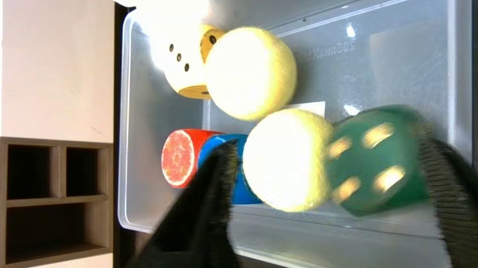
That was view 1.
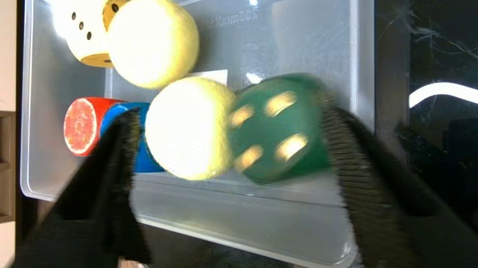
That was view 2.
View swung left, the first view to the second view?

no

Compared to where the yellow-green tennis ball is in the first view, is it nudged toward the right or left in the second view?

left

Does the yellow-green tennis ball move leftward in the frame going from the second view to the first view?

no

